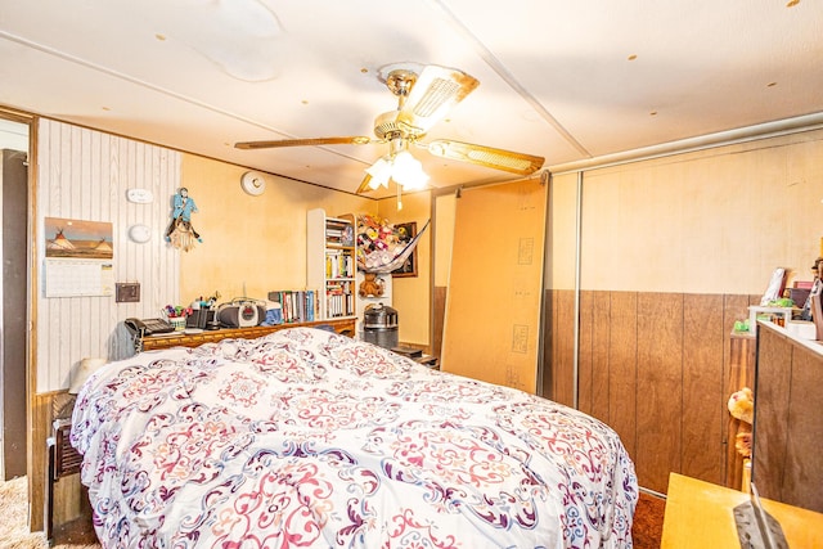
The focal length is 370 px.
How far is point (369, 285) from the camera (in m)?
3.738
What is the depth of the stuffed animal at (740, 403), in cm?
172.5
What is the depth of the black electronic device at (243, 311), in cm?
260.3
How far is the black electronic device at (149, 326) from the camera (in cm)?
225.0
